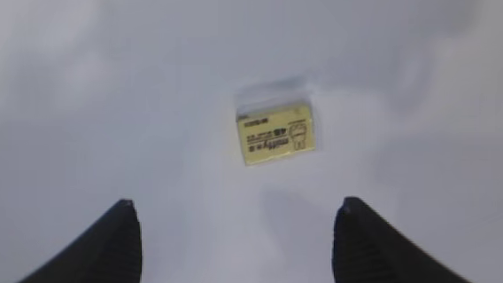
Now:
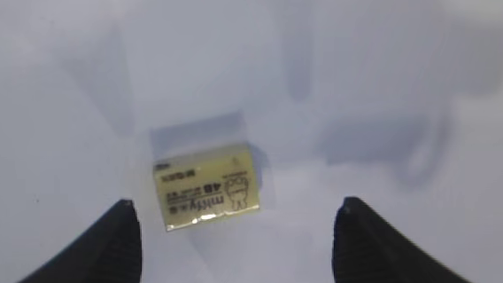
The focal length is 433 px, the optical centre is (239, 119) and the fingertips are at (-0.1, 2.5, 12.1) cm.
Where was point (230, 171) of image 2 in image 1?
[293, 119]
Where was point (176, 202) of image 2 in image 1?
[253, 142]
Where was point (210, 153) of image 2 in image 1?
[277, 107]
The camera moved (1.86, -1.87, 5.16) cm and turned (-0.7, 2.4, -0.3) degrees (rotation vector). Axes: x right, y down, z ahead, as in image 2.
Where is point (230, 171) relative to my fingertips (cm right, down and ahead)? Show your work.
Same point in image 1: (293, 119)
Lens distortion: small
With the camera's turn undone = (293, 119) rotated by (0.7, -2.4, 0.3) degrees = (275, 114)
Disparity in y = 114 - 171 = -57 px
Pixels from centre = 114 - 119 = -5 px
Depth = (focal length * move down - pixels from centre * move ahead) / disparity = (433 * (-1.87) - (-5) * 5.16) / (-57) = (-809.71 - (-25.8)) / (-57) = -783.91 / (-57) = 13.8 cm
Right of the camera = (x - centre x) * depth / focal length = (230 - 239) * 13.8 / 433 = -0.3 cm
Down from the camera = (y - centre y) * depth / focal length = (171 - 119) * 13.8 / 433 = 1.7 cm
From the fingertips = (right, down, depth) - fingertips = (-0.3, 1.7, 13.8) - (-0.1, 2.5, 12.1) = (-0.2, -0.8, 1.7) cm
Between the fingers? no
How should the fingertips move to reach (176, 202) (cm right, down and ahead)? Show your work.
Same point in image 1: (253, 142)
Lens distortion: small
With the camera's turn undone = (253, 142) rotated by (0.7, -2.4, 0.3) degrees = (235, 137)
Disparity in y = 137 - 202 = -65 px
Pixels from centre = 137 - 119 = 18 px
Depth = (focal length * move down - pixels from centre * move ahead) / disparity = (433 * (-1.87) - 18 * 5.16) / (-65) = (-809.71 - 92.88) / (-65) = -902.59 / (-65) = 13.9 cm
Right of the camera = (x - centre x) * depth / focal length = (176 - 239) * 13.9 / 433 = -2.0 cm
Down from the camera = (y - centre y) * depth / focal length = (202 - 119) * 13.9 / 433 = 2.7 cm
From the fingertips = (right, down, depth) - fingertips = (-2.0, 2.7, 13.9) - (-0.1, 2.5, 12.1) = (-1.9, 0.2, 1.8) cm
Between the fingers? no
